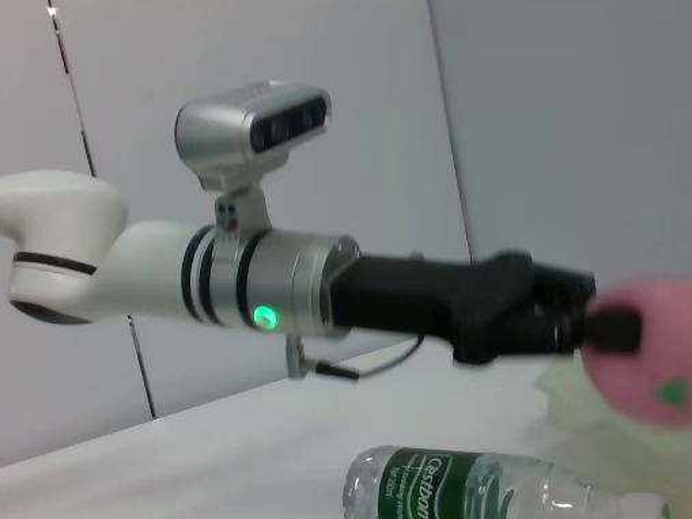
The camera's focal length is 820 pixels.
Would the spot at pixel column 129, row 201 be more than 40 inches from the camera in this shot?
no
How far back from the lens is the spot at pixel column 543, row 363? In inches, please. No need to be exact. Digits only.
31
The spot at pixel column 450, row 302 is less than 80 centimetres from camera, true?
yes
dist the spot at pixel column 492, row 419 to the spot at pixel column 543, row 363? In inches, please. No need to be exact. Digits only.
6
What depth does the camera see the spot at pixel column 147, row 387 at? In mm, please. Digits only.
874
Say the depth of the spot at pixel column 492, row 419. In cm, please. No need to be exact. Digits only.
67
